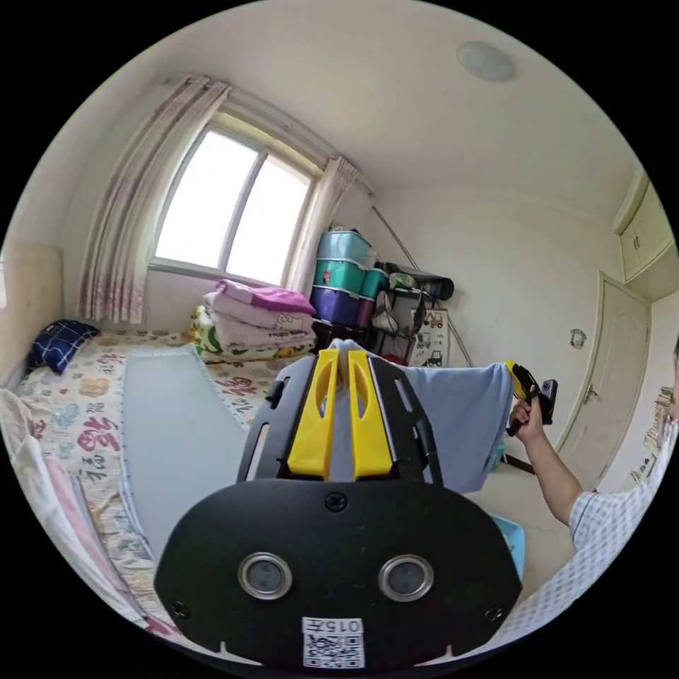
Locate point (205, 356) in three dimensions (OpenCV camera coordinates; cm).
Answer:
(-90.1, 6.6, 113.8)

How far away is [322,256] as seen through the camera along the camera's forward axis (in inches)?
82.29

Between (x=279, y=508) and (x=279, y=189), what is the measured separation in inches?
108.15

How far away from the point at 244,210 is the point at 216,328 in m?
1.504

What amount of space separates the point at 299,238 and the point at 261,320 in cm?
147.1

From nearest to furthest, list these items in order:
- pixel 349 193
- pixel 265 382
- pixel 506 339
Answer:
1. pixel 265 382
2. pixel 506 339
3. pixel 349 193

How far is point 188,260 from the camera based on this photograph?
1509mm

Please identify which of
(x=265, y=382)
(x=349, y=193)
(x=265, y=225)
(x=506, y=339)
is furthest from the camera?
(x=349, y=193)

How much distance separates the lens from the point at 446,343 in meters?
2.093

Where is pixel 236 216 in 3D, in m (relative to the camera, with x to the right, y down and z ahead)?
(-1.105, -1.365, 1.661)

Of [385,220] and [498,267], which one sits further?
[385,220]

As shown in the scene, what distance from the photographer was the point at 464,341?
1.974 m

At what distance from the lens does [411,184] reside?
2246 millimetres

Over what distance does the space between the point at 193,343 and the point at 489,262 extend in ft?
9.672

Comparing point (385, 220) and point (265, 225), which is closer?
point (265, 225)

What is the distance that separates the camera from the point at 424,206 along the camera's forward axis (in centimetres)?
218.1

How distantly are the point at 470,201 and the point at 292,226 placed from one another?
7.513 feet

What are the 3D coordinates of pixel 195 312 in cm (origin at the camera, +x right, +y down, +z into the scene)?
(-120.8, -28.0, 137.4)

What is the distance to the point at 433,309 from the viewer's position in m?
2.088

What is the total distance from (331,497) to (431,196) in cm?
319.5

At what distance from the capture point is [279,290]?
5.243 ft

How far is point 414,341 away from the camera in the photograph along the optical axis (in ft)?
6.731
